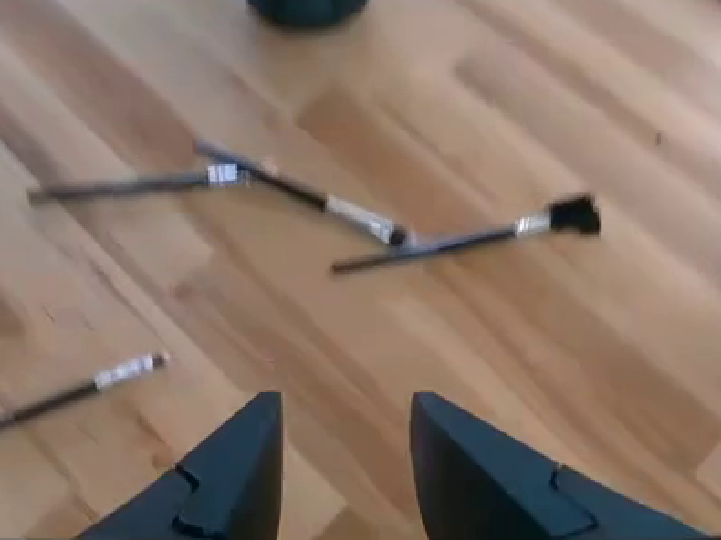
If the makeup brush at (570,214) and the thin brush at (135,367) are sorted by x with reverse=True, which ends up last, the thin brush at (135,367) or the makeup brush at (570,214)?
the thin brush
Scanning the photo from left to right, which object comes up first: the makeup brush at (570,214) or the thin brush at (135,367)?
the thin brush
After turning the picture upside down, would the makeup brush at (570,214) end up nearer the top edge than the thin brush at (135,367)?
no
